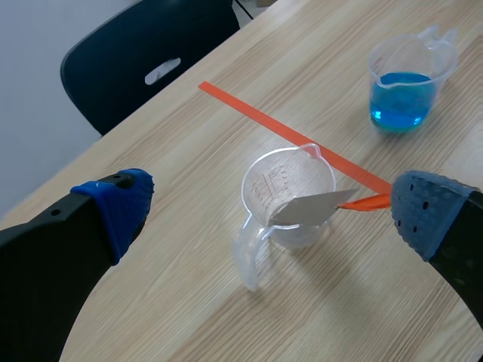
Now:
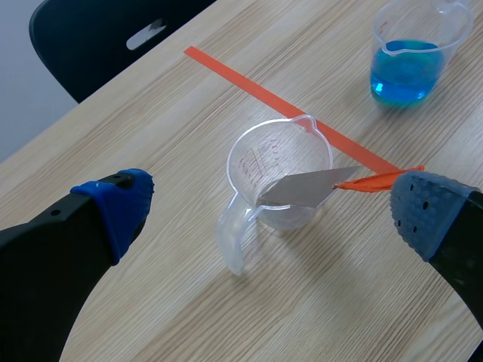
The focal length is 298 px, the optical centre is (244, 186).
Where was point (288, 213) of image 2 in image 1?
[298, 232]
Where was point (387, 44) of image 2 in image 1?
[382, 77]
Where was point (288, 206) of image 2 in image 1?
[297, 225]
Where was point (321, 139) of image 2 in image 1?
[325, 164]
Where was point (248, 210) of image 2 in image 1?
[261, 229]
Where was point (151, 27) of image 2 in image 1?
[167, 64]
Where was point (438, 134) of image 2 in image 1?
[435, 156]
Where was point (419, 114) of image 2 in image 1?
[417, 138]
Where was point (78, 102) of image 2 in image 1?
[102, 134]
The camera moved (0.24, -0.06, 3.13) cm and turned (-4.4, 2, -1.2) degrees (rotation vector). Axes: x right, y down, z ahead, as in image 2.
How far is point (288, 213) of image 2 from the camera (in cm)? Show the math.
Match in image 1: (298, 232)
Lens distortion: small
Without the rotation = (298, 232) rotated by (4.4, -2, 1.2) degrees = (286, 210)
Shift in y = 210 - 213 = -3 px, too small to triangulate
Depth: about 25.5 cm
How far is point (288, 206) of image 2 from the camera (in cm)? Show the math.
Match in image 1: (297, 225)
Lens distortion: small
Without the rotation = (297, 225) rotated by (4.4, -2, 1.2) degrees = (285, 203)
Shift in x = 285 - 288 = -3 px, too small to triangulate
Depth: about 24.0 cm
